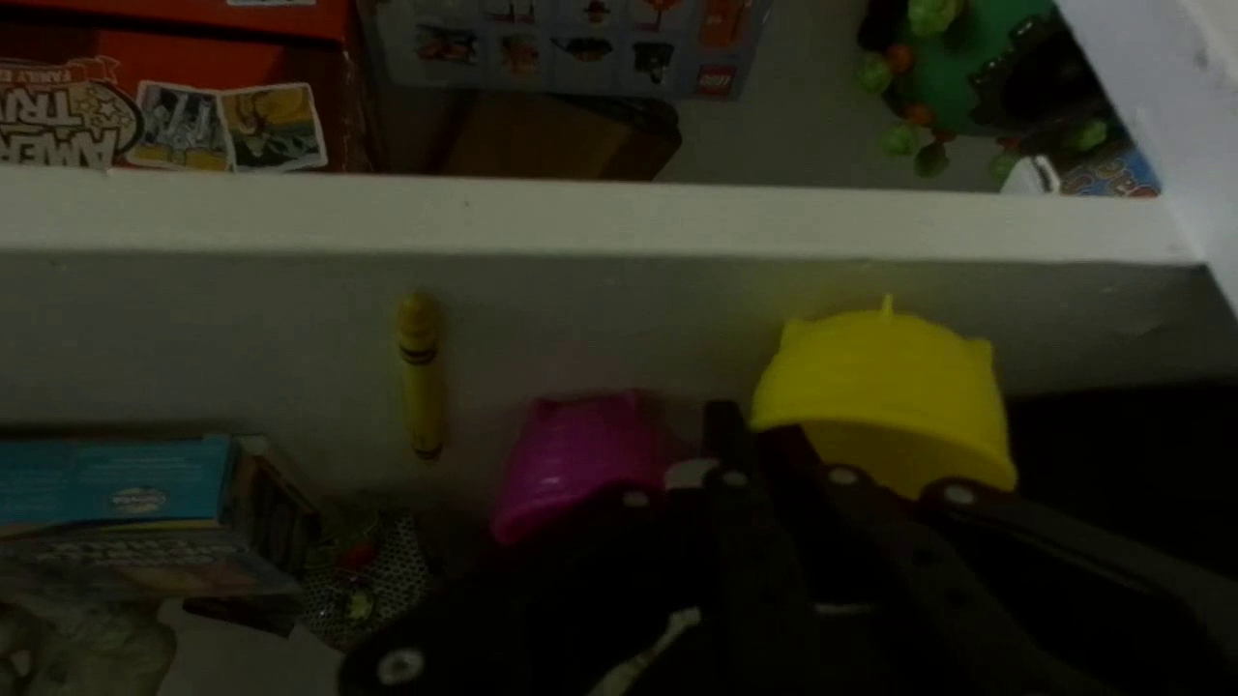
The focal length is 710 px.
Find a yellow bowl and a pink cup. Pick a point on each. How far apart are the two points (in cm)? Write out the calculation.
Yellow bowl: at (874, 378), depth: about 15.5 cm
Pink cup: at (591, 448), depth: about 20.1 cm
Difference across the image: about 6.8 cm
Depth difference = 20.1 - 15.5 = 4.6 cm
Total distance = sqrt(difference across the image^2 + depth difference^2) = sqrt(6.8^2 + 4.6^2) = 8.2 cm
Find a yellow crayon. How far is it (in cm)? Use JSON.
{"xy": [419, 325], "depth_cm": 16.1}
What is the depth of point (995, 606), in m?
0.088
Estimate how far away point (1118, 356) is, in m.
0.217
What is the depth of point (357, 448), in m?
0.225
